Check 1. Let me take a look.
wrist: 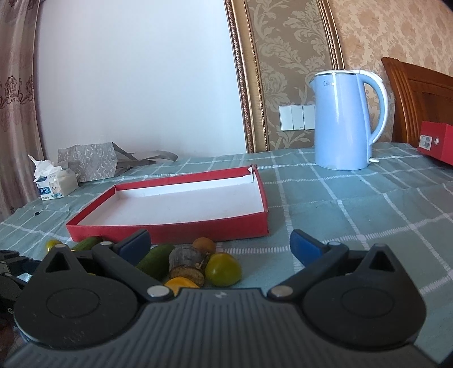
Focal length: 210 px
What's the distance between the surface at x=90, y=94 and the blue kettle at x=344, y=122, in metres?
1.091 m.
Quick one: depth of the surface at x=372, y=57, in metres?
0.606 m.
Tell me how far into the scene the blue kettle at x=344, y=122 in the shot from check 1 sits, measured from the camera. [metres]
0.406 m.
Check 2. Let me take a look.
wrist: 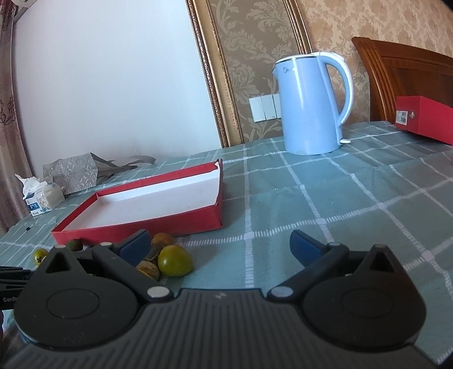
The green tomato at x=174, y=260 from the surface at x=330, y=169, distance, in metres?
0.315 m.
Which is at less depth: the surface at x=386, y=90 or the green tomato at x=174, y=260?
The green tomato at x=174, y=260.
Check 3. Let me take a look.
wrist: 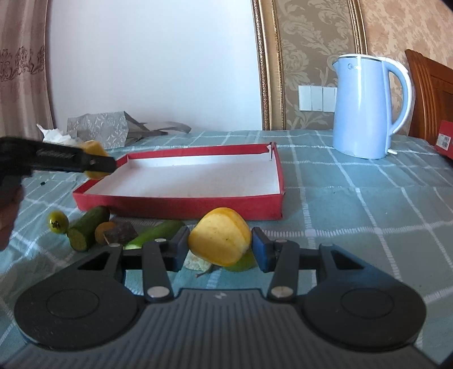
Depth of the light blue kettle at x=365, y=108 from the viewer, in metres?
0.359 m.
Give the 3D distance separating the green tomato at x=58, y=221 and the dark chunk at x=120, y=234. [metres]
0.132 m.
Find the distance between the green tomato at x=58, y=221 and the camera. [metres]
0.230 m.
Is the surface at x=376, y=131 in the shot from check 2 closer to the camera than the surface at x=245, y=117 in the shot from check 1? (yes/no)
Yes.
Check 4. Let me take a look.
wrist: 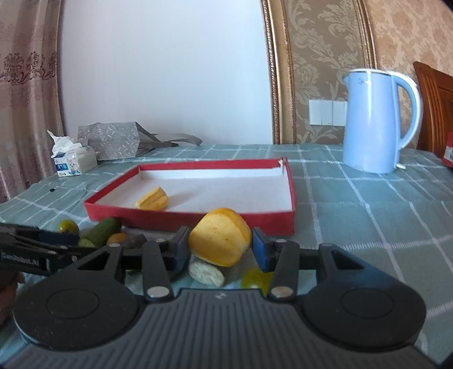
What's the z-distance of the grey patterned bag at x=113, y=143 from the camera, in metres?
0.640 m.
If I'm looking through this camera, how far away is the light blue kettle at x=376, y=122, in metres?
0.355 m.
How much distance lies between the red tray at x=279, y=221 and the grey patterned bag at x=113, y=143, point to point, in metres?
0.615 m.
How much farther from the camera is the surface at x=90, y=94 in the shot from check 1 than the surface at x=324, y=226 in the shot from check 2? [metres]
0.650 m.
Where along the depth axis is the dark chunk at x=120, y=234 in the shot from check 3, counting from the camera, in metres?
0.194 m.
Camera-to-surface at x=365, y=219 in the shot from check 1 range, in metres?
0.241 m.
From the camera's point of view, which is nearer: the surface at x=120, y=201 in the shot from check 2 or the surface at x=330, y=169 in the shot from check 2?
The surface at x=330, y=169 in the shot from check 2.
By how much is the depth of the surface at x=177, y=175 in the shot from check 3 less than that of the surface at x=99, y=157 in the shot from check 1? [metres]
0.244 m.
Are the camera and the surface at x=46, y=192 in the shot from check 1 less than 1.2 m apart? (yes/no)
Yes.
